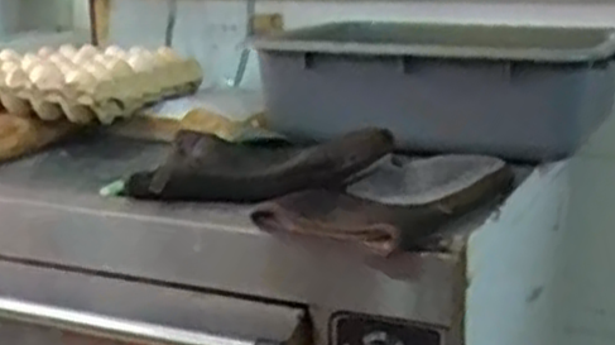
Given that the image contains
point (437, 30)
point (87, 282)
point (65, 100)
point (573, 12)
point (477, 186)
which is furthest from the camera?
point (437, 30)

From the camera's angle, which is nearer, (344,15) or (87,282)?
(87,282)

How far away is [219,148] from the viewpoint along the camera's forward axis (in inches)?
44.81

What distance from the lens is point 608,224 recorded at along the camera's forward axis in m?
1.500

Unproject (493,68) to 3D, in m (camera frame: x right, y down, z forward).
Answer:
(0.244, -0.136, 1.237)

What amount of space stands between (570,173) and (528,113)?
0.176 metres

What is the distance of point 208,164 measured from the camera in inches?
44.09

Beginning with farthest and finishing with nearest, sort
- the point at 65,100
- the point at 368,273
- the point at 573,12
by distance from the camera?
the point at 573,12
the point at 65,100
the point at 368,273

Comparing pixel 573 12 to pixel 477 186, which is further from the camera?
pixel 573 12

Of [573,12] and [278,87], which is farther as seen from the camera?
[573,12]

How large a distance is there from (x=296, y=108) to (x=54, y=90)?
1.098ft

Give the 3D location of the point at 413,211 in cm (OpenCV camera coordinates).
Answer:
(11.2, 4.1, 99.7)

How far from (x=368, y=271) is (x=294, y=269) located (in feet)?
0.288

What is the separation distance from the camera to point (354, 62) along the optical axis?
129.1 centimetres

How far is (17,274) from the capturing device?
3.892ft

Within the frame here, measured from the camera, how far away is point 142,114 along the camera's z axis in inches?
57.01

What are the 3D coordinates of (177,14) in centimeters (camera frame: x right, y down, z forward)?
(-23.8, -29.0, 175.4)

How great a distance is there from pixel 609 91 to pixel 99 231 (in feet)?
2.360

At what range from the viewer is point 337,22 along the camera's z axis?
1.704 metres

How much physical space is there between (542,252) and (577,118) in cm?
26.9

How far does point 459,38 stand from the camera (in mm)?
1717

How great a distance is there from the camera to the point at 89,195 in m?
1.138

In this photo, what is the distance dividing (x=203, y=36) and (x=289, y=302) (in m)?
0.883
